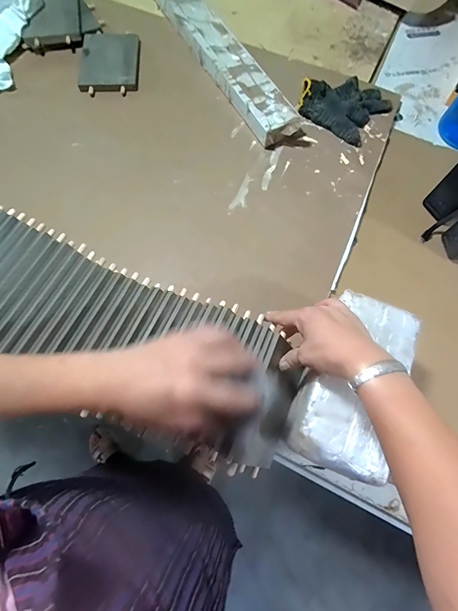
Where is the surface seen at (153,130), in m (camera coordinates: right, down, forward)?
(-0.171, -0.397, 0.716)

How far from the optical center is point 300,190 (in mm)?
580

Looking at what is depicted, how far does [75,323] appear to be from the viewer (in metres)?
0.389

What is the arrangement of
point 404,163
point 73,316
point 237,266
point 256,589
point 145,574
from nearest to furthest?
point 145,574
point 73,316
point 237,266
point 404,163
point 256,589

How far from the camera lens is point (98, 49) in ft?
2.204

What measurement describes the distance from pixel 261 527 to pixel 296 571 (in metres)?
0.178

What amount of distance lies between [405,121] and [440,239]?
0.942ft

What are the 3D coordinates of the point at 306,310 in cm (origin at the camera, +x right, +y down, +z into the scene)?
(8.8, 0.6, 35.9)

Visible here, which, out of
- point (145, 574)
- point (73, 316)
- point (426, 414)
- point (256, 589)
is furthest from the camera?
point (256, 589)

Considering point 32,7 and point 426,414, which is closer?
point 426,414

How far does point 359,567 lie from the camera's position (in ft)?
3.537

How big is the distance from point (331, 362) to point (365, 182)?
16.90 inches

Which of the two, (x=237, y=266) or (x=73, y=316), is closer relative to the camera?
(x=73, y=316)

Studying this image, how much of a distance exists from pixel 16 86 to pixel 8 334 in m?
0.576

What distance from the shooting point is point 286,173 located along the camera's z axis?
0.594m

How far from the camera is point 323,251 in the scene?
0.545 m

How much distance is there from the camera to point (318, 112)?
62.0 centimetres

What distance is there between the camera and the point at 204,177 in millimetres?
587

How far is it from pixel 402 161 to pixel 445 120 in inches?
5.33

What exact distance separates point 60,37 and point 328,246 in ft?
2.317

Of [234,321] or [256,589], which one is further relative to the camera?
[256,589]

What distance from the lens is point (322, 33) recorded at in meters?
0.729

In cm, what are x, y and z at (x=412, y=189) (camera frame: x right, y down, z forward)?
(35.0, -22.1, 60.3)
